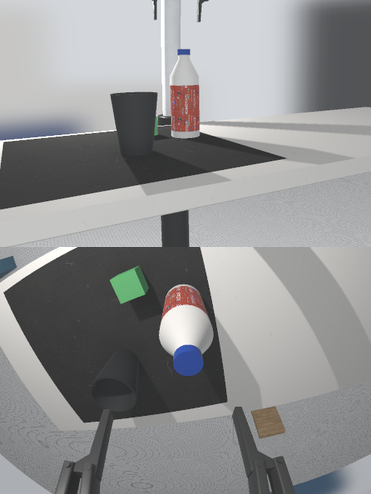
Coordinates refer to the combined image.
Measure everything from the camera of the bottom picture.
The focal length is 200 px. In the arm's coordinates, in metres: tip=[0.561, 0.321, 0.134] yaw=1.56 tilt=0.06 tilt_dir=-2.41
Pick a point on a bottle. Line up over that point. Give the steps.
Bottle: at (185, 328)
Going straight down, the gripper lands at: (173, 366)
Offset right in the picture ≈ 0.012 m
Offset up in the picture ≈ 0.024 m
Picture right, in the arm's axes = (cos(yaw), sin(yaw)) = (cos(1.56), sin(1.56)) = (0.011, 1.000)
Picture up, in the arm's axes = (-sin(yaw), cos(yaw)) = (-1.000, 0.011)
Move = offset right · picture right + offset up · picture up = 0.012 · (0.011, 1.000) + 0.024 · (-1.000, 0.011) = (-0.024, 0.012) m
Goal = tip + move = (0.561, 0.321) + (-0.024, 0.012) = (0.537, 0.333) m
Distance to move = √((-0.024)² + 0.012²) = 0.027 m
Lined up before the move (within 0.02 m)? 0.027 ≥ 0.02, so no
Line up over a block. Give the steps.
Block: at (130, 285)
Going straight down, the gripper lands at: (173, 366)
Offset right in the picture ≈ -0.074 m
Offset up in the picture ≈ 0.048 m
Picture right, in the arm's axes = (cos(yaw), sin(yaw)) = (cos(1.56), sin(1.56)) = (0.011, 1.000)
Picture up, in the arm's axes = (-sin(yaw), cos(yaw)) = (-1.000, 0.011)
Move = offset right · picture right + offset up · picture up = -0.074 · (0.011, 1.000) + 0.048 · (-1.000, 0.011) = (-0.049, -0.073) m
Goal = tip + move = (0.561, 0.321) + (-0.049, -0.073) = (0.512, 0.248) m
Distance to move = √((-0.049)² + (-0.073)²) = 0.088 m
Lined up before the move (within 0.02 m)? 0.088 ≥ 0.02, so no
